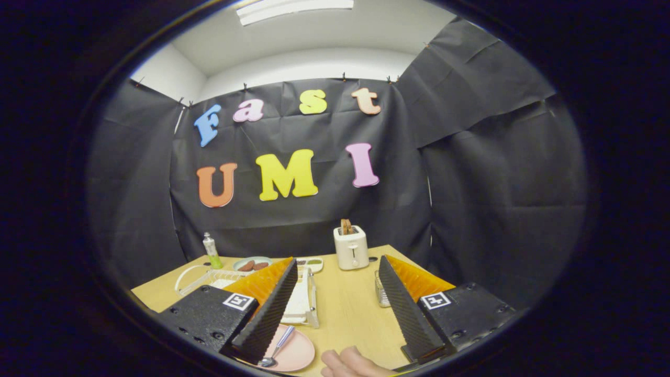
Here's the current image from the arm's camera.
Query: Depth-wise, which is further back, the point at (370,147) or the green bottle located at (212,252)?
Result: The point at (370,147).
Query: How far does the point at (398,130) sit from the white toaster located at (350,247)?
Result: 90.9 cm.
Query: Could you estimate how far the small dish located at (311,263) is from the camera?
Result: 67.4 cm.
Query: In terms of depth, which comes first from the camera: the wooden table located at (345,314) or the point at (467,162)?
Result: The wooden table located at (345,314).
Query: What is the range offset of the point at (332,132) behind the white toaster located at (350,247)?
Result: 38.0 cm.
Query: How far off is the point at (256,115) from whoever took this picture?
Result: 90.1 cm.
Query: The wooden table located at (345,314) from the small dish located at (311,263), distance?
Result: 38.5 cm.
